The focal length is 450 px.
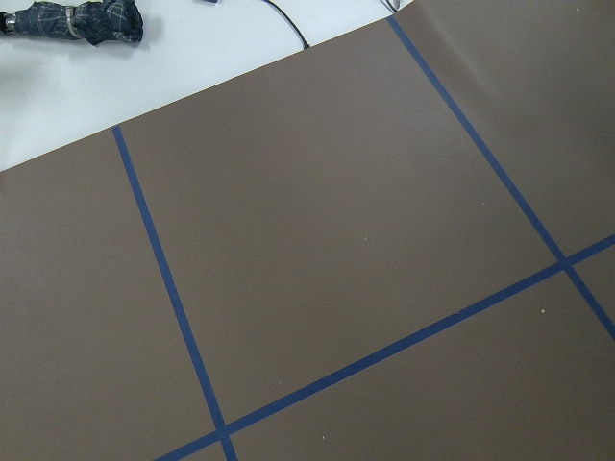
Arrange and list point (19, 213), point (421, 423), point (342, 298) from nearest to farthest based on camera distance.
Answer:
point (421, 423), point (342, 298), point (19, 213)

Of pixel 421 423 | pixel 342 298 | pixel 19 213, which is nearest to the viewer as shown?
pixel 421 423

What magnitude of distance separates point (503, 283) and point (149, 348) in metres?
0.389

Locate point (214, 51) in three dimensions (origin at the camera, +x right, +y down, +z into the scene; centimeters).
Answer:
(-15.7, -30.7, 75.5)

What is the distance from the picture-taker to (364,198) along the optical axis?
0.530m

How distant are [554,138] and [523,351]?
0.266 m

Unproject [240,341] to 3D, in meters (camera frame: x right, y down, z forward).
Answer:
(-0.071, 0.117, 0.477)

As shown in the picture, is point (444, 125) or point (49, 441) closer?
point (49, 441)

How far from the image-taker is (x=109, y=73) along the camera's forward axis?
2.462ft

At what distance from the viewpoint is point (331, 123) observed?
0.570 meters

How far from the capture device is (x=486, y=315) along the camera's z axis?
1.555 ft

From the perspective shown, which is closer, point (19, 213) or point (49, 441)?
point (49, 441)

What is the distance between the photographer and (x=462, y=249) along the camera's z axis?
501 mm

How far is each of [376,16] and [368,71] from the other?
9.13 inches

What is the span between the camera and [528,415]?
43.7 centimetres

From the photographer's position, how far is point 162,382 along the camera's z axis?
46.6cm

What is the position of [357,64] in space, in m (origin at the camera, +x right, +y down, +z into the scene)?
(0.068, -0.226, 0.600)

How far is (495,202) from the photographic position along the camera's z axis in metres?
0.519

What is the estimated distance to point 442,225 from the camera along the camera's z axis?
0.513m

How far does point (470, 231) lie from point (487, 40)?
282mm

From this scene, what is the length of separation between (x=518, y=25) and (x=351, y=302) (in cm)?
45.0

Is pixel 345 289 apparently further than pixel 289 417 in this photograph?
Yes

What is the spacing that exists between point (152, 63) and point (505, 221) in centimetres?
61.0
